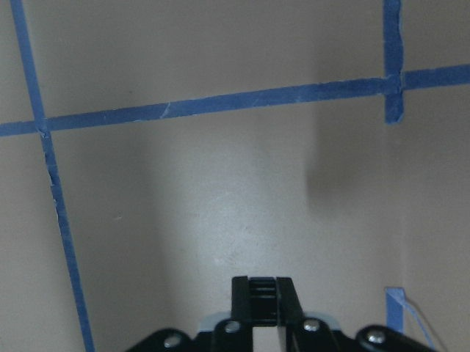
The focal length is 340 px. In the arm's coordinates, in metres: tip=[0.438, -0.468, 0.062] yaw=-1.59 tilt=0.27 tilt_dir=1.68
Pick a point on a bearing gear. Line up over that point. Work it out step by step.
Bearing gear: pixel (264, 283)
Where the gripper would land: (261, 298)
Offset right in the picture ≈ 0.003 m
Offset up in the picture ≈ 0.011 m
Picture right, in the arm's axes = (cos(yaw), sin(yaw)) = (cos(-1.59), sin(-1.59)) = (-0.019, -1.000)
Picture up, in the arm's axes = (-sin(yaw), cos(yaw)) = (1.000, -0.019)
Move = offset right × picture right + offset up × picture up = 0.003 × (-0.019, -1.000) + 0.011 × (1.000, -0.019) = (0.011, -0.003) m
New position = tip + move = (0.438, -0.468) + (0.011, -0.003) = (0.449, -0.471) m
Distance to move = √(0.011² + (-0.003)²) = 0.011 m
Already lined up (within 0.02 m)? 0.011 < 0.02, so yes
